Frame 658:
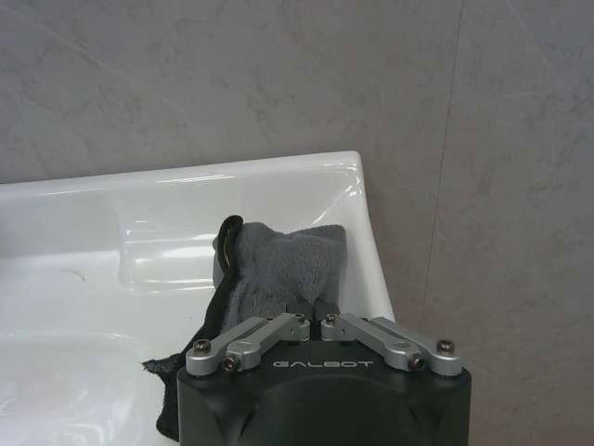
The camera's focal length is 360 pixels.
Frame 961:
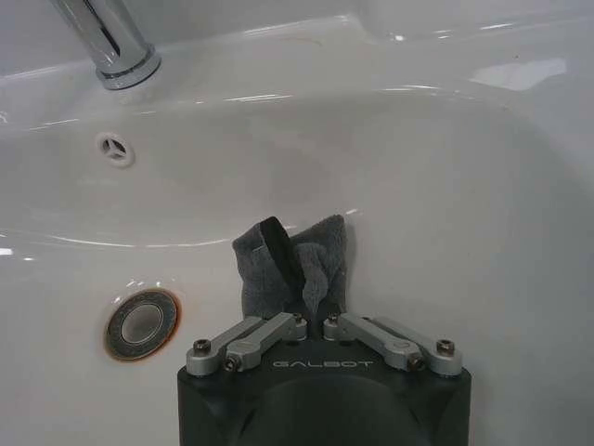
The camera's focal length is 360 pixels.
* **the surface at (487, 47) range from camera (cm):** 19.3
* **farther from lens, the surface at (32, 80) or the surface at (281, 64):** surface at (32, 80)
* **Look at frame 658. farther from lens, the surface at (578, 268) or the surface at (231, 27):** surface at (578, 268)
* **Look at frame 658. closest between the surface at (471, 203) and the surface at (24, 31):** surface at (24, 31)
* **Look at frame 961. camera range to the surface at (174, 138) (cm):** 24.2
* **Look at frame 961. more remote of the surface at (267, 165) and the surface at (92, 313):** surface at (92, 313)
